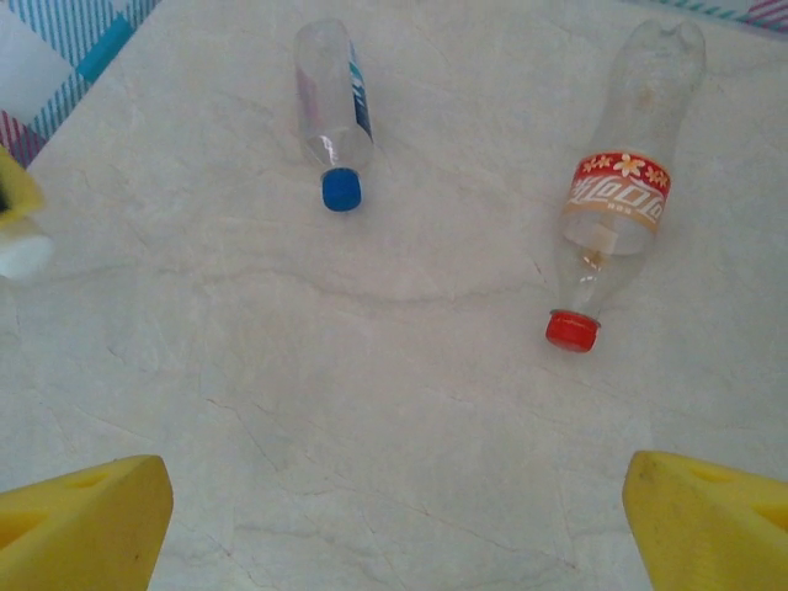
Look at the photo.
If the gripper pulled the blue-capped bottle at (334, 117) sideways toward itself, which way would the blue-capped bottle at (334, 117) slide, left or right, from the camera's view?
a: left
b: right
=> b: right
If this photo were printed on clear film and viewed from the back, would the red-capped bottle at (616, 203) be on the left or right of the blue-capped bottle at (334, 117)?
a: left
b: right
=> a: left
